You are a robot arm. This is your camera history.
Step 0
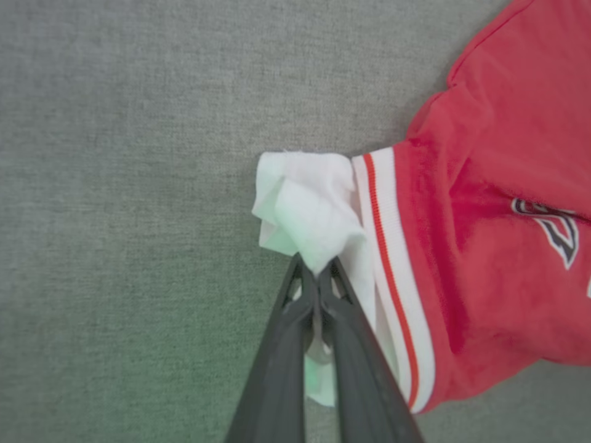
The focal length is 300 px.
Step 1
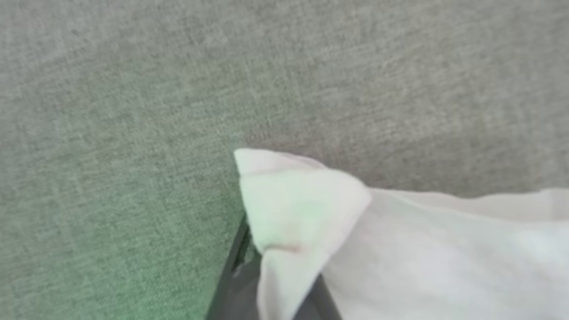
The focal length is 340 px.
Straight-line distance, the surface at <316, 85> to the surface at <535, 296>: 3.5 in.
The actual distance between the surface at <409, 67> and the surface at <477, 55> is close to 0.9 in.
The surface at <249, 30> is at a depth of 4.4 in.
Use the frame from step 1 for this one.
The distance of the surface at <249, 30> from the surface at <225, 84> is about 0.7 in.
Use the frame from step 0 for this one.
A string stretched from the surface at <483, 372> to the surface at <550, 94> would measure 6.8 in.
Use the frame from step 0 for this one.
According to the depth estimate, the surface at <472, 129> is 5.9 in from the camera.
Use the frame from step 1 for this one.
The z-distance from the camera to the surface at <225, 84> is 4.4 in.
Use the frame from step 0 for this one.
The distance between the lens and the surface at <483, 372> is 6.0 in.
